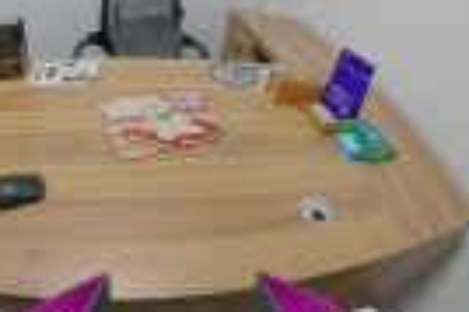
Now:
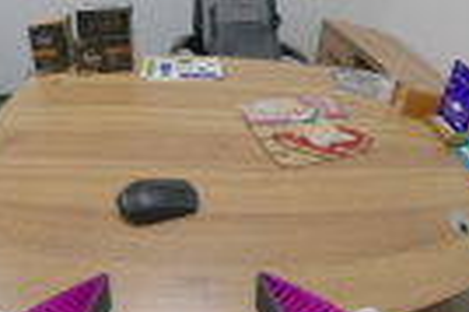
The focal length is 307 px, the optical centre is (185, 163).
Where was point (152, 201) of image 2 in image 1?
[11, 191]
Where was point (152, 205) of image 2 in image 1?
[10, 194]
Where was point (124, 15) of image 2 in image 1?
[14, 30]
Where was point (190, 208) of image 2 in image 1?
[38, 196]
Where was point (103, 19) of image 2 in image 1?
out of view
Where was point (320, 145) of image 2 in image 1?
[165, 138]
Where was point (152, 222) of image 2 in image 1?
[10, 207]
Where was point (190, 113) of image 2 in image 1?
[59, 115]
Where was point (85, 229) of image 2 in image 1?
out of view
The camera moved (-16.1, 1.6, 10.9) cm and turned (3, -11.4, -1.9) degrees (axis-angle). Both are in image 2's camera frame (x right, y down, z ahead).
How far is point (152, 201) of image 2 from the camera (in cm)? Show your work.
In image 1: (11, 191)
Lens distortion: too large to triangulate
Depth ≈ 38.9 cm
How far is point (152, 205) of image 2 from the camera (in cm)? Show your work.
In image 1: (10, 194)
Lens distortion: too large to triangulate
Depth ≈ 38.7 cm
